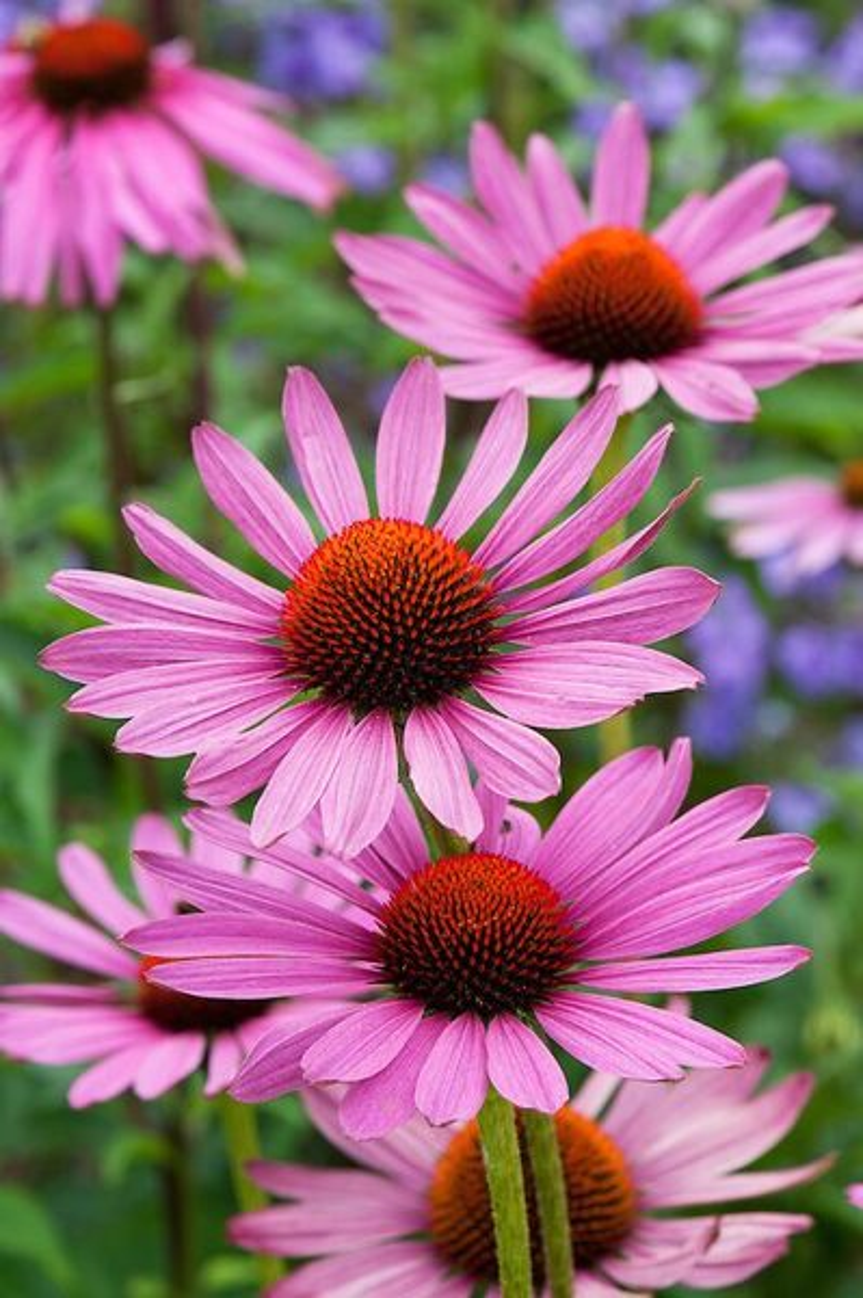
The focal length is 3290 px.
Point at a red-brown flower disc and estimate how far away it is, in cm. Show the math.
Position in the image: (388, 617)
Edge pixels: (282, 628), (496, 606)
Size in pixels = √((496 - 282)² + (628 - 606)²) = 215 px
Actual size ≈ 3.5 cm
Depth = focal length · actual size / size in pixels = 3290 · 3.5 / 215 = 53.6 cm
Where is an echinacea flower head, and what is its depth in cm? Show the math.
Position in the image: (498, 950)
Edge pixels: (161, 983), (803, 866)
Size in pixels = √((803 - 161)² + (983 - 866)²) = 653 px
Actual size ≈ 10.1 cm
Depth = focal length · actual size / size in pixels = 3290 · 10.1 / 653 = 50.9 cm
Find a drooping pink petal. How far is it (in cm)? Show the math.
Position in the image: (634, 1037)
Edge pixels: (537, 1017), (742, 1061)
Size in pixels = √((742 - 537)² + (1061 - 1017)²) = 210 px
Actual size ≈ 3.1 cm
Depth = focal length · actual size / size in pixels = 3290 · 3.1 / 210 = 48.6 cm
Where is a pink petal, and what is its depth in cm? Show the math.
Position in the image: (697, 970)
Edge pixels: (580, 981), (810, 957)
Size in pixels = √((810 - 580)² + (981 - 957)²) = 231 px
Actual size ≈ 3.5 cm
Depth = focal length · actual size / size in pixels = 3290 · 3.5 / 231 = 49.8 cm
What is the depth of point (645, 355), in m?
0.640
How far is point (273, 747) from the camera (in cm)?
51.0
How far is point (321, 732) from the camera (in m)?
0.517
